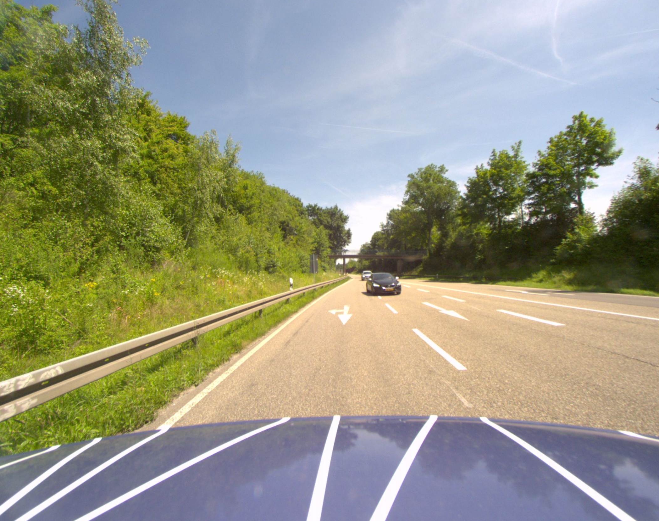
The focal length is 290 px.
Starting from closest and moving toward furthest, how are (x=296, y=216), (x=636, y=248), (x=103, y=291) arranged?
1. (x=103, y=291)
2. (x=636, y=248)
3. (x=296, y=216)

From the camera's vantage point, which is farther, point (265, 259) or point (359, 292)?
point (265, 259)

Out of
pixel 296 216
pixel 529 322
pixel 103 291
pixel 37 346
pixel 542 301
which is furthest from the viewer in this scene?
pixel 296 216

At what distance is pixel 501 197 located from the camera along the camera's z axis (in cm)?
3316

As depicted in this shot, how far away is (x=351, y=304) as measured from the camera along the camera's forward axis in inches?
564

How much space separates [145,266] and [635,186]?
1173 inches

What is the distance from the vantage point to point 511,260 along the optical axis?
102 feet

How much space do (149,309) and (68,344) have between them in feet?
10.6

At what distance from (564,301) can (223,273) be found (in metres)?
16.8

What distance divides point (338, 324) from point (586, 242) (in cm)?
2504

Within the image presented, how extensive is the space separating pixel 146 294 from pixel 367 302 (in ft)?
31.5

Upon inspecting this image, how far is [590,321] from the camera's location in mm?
7779

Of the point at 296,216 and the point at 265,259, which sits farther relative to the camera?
the point at 296,216

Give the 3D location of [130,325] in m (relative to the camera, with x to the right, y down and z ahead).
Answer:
(-5.22, 1.71, 7.60)

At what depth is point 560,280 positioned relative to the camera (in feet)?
73.4

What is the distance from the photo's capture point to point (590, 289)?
665 inches

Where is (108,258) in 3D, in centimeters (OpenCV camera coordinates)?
(-868, -5, 1153)

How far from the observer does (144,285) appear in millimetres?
10497

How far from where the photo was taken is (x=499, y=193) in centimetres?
3497

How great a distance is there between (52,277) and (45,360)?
350cm

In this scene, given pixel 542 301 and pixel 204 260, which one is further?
pixel 204 260

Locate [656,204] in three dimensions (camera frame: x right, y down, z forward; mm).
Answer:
(20189, -3413, 17263)

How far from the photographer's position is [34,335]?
18.4 feet
